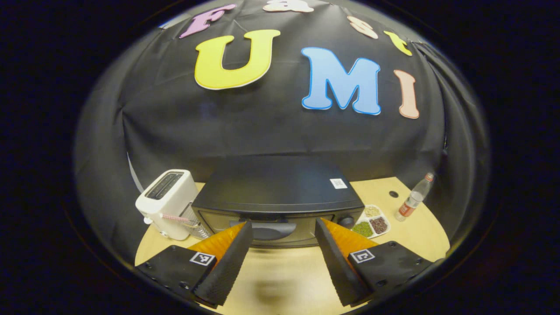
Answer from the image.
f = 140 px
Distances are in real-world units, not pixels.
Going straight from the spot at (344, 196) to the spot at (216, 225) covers 0.282 meters.
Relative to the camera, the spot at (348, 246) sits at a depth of 0.077 meters.
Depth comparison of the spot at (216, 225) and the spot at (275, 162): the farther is the spot at (275, 162).
